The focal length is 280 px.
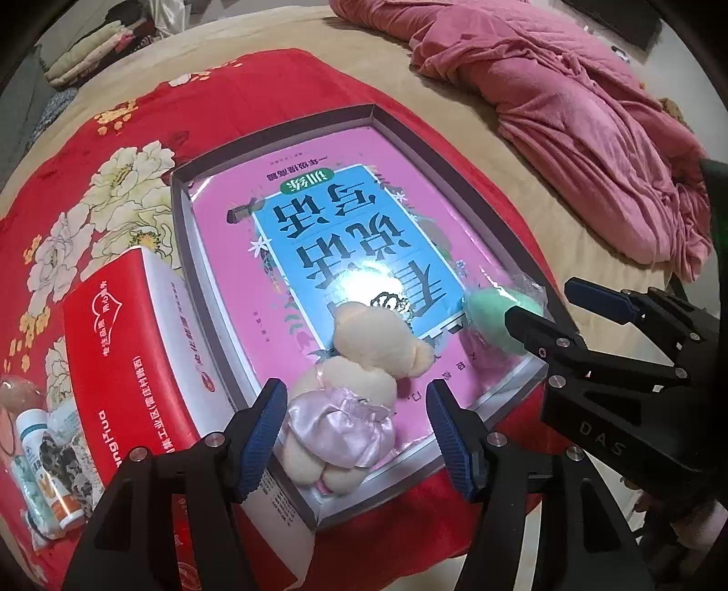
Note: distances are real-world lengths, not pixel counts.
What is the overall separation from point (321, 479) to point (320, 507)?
0.03 metres

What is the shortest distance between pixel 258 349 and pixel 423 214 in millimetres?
173

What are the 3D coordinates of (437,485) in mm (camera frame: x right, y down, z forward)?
(52, 115, 155)

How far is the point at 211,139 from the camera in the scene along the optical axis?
0.855 feet

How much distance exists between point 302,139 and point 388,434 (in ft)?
0.91

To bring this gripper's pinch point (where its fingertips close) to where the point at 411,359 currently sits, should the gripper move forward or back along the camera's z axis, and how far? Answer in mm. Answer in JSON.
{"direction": "forward", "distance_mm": 19}

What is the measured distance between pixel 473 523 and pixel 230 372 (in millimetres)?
198

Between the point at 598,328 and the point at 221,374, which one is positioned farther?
the point at 598,328

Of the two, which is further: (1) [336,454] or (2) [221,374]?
(2) [221,374]

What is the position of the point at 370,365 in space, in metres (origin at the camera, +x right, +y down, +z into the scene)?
(0.006, 0.028, 0.146)

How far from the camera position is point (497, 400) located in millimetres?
170

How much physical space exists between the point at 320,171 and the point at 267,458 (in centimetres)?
24.0

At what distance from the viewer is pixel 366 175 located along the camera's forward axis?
0.24 metres

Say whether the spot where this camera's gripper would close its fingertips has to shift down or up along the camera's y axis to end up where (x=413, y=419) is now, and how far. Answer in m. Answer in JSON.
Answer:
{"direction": "down", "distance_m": 0.036}

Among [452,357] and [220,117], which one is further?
[220,117]

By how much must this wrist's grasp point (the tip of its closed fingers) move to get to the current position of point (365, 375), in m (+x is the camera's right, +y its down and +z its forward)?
(0.004, -0.002, 0.012)

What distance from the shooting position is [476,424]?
84 millimetres

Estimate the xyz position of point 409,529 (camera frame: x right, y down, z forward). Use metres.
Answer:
(0.034, 0.145, 0.143)

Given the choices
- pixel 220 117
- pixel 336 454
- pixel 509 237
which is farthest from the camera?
pixel 220 117

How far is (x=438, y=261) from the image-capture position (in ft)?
0.70

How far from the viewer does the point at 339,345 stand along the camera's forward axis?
15.0 cm

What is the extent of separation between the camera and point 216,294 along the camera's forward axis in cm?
19.1

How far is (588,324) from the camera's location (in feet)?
0.73

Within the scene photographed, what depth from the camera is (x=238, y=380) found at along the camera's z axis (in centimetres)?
16.0

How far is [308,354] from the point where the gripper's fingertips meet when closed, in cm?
6.1

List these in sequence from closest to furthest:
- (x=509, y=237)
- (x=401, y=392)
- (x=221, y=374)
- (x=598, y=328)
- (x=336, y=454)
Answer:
1. (x=336, y=454)
2. (x=221, y=374)
3. (x=401, y=392)
4. (x=509, y=237)
5. (x=598, y=328)

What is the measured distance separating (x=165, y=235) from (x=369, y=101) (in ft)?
0.99
